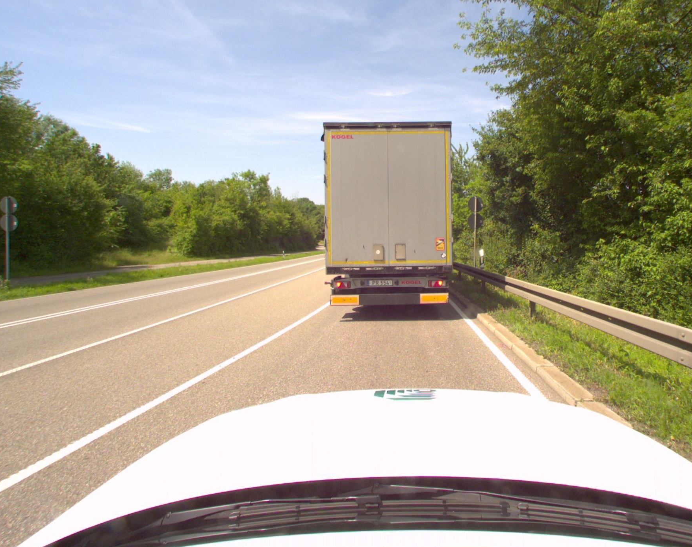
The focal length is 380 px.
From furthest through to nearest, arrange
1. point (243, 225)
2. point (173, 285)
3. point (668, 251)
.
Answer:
point (243, 225) > point (173, 285) > point (668, 251)

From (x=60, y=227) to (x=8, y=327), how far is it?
22.7 m

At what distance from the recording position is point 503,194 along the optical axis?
44.3ft

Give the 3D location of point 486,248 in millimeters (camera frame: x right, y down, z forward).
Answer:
(7042, -1240, 18042)

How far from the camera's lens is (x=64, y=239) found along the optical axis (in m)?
27.4

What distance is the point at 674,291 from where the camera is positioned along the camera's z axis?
19.1ft

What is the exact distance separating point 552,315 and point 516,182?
26.8 ft

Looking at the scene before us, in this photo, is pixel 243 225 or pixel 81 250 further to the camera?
pixel 243 225

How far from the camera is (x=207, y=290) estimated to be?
14.7m

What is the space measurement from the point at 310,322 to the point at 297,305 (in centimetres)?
251

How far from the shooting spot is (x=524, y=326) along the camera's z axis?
611cm

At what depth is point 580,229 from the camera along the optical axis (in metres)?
11.8

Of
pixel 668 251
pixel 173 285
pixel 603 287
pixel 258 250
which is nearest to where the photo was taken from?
pixel 668 251

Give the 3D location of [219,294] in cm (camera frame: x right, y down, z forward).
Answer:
(-391, 61, 1305)

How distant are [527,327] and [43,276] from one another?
25920mm

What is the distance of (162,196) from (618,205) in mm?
73780

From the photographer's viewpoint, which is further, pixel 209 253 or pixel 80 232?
pixel 209 253

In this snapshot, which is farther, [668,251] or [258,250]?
[258,250]

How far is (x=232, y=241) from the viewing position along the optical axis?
173 feet

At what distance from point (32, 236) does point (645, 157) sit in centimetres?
3054

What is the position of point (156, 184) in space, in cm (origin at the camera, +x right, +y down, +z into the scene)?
(-3559, -1711, 7813)

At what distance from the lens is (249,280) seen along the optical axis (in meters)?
18.1

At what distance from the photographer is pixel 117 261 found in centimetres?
3417
